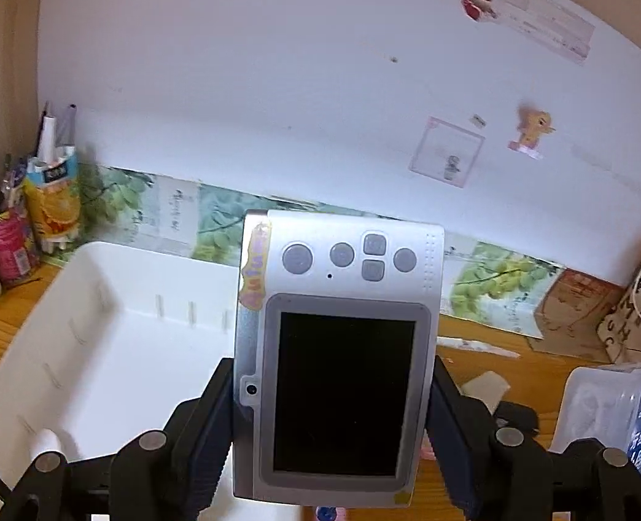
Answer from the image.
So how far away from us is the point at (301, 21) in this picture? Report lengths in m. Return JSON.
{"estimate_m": 0.339}
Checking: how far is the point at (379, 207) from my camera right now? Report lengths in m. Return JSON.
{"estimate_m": 0.458}
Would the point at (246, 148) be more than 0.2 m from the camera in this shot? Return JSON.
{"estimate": true}
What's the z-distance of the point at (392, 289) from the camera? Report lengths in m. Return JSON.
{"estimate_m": 0.100}
